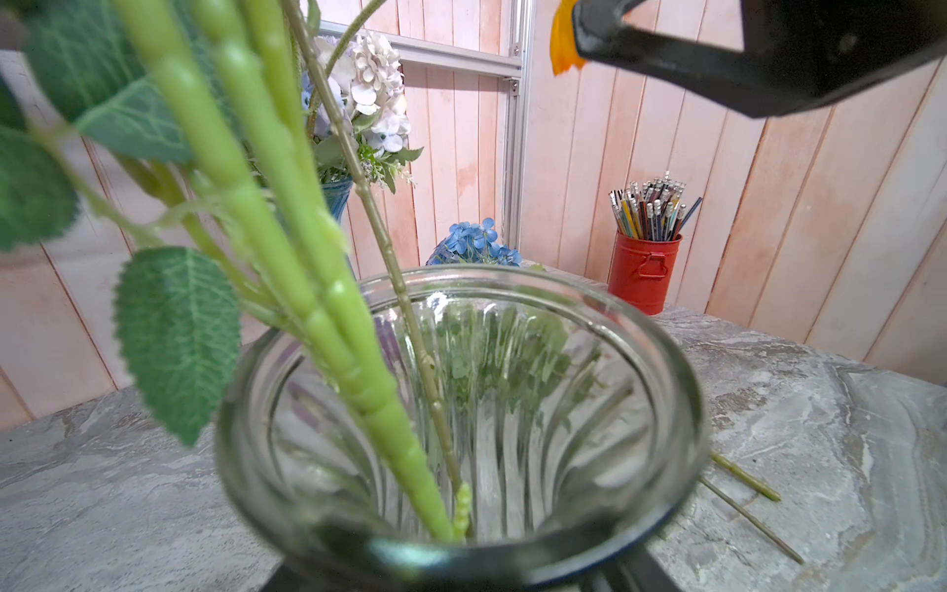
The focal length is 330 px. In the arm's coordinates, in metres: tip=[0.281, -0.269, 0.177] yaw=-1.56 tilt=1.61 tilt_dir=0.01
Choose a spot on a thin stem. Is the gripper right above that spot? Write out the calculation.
Thin stem: at (754, 521)
Spot straight below the gripper: below the picture
Gap right in the picture: about 0.208 m
Gap up in the picture: about 0.093 m
Picture right, in the arm's axes = (cos(yaw), sin(yaw)) = (cos(-1.56), sin(-1.56)) = (0.011, -1.000)
Picture up, in the arm's axes = (-sin(yaw), cos(yaw)) = (1.000, 0.011)
Move = gap right * picture right + gap up * picture up = 0.208 * (0.011, -1.000) + 0.093 * (1.000, 0.011) = (0.095, -0.207) m
Target = tip + move = (0.281, -0.269) + (0.095, -0.207) = (0.376, -0.476) m
Distance to move = sqrt(0.095^2 + (-0.207)^2) = 0.228 m
Lined up (within 0.02 m)? 0.228 >= 0.02, so no
